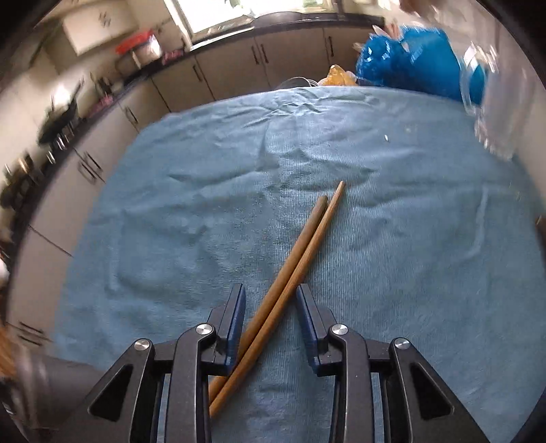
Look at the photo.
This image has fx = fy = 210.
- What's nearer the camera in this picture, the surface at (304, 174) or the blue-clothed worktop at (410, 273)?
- The blue-clothed worktop at (410, 273) is nearer the lens.
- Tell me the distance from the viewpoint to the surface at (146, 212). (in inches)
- About 8.0in from the camera.
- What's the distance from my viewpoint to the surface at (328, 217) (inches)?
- Close to 5.8in.
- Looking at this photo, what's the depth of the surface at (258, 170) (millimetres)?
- That's 192mm.
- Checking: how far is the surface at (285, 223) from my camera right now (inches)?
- 6.2in or so.
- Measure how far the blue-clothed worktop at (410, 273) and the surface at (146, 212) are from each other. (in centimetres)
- It's about 25.2cm.
